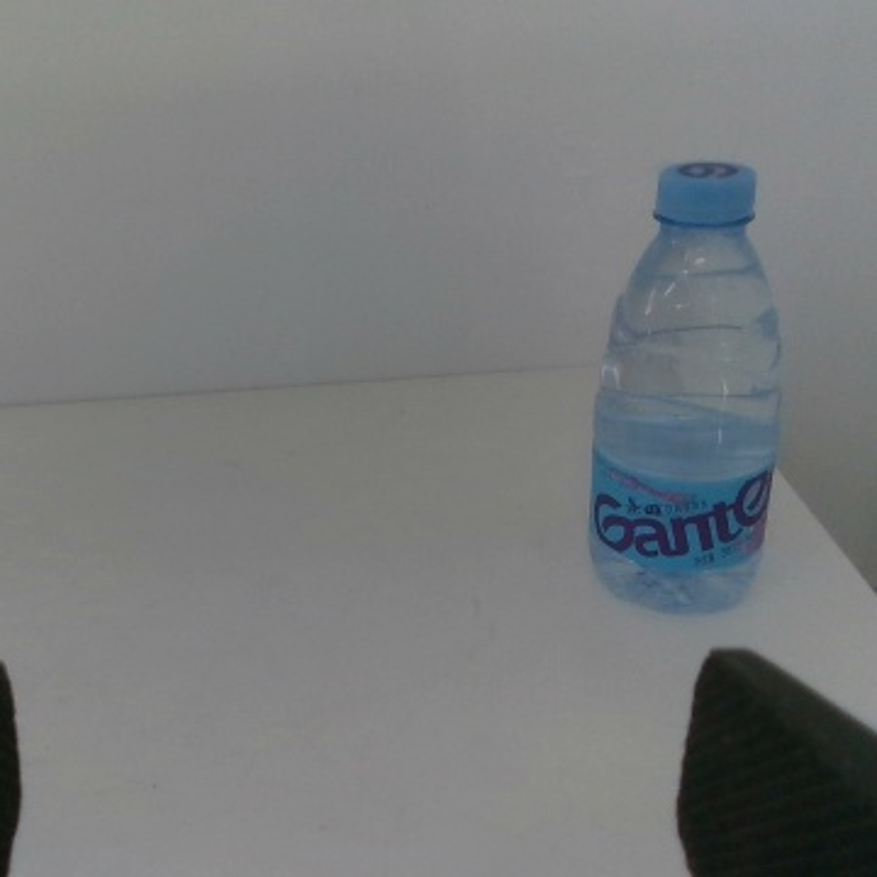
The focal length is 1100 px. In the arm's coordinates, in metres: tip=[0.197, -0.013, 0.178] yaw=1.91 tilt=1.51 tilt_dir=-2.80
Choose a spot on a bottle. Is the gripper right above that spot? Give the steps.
Bottle: pixel (690, 366)
Going straight down, the gripper lands: below the image
Gap right in the image ≈ 0.124 m
Gap up in the image ≈ 0.261 m
Image right, in the arm's axes = (cos(yaw), sin(yaw)) = (cos(1.91), sin(1.91)) = (-0.333, 0.943)
Image up, in the arm's axes = (-sin(yaw), cos(yaw)) = (-0.943, -0.333)
Move = gap right * image right + gap up * image up = 0.124 * (-0.333, 0.943) + 0.261 * (-0.943, -0.333) = (-0.287, 0.030) m
Goal = tip + move = (0.197, -0.013) + (-0.287, 0.030) = (-0.090, 0.017) m
Length of the move = sqrt((-0.287)^2 + 0.030^2) = 0.289 m
Lined up (within 0.02 m)? 0.289 >= 0.02, so no
